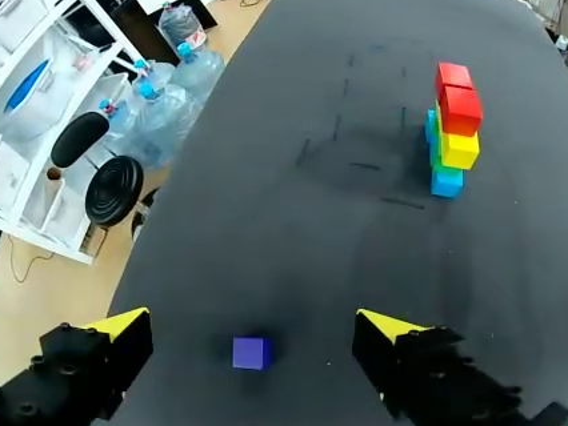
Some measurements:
**I want to know how far the spot at x=216, y=153 is from the camera.
a. 184 mm
b. 370 mm
c. 91 mm**
b.

**What's the distance from my viewpoint to the purple cube seen at x=252, y=352?
a. 109 mm
b. 236 mm**
b.

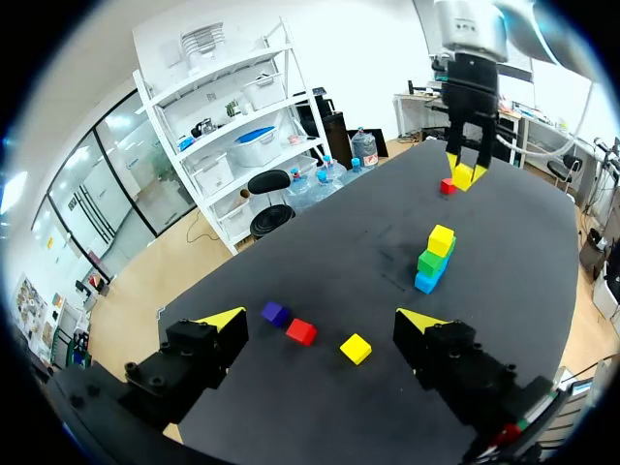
**I want to know how far the loose yellow cube seen at x=355, y=349 is from the camera.
a. 236 mm
b. 139 mm**
a.

**What's the distance from my viewpoint to the spot at x=290, y=132?
a. 3072 mm
b. 1829 mm**
b.

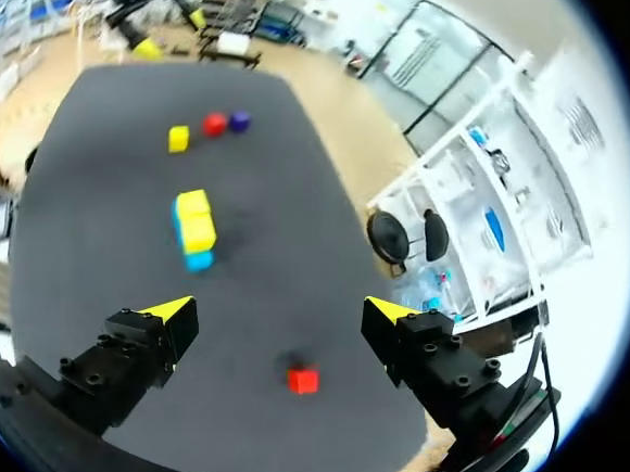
**I want to know how far the table seen at x=98, y=185 is from the camera.
a. 2110 mm
b. 1014 mm
c. 234 mm
d. 487 mm**
c.

**What's the distance from my viewpoint to the spot at x=224, y=78?
a. 993 mm
b. 496 mm**
b.

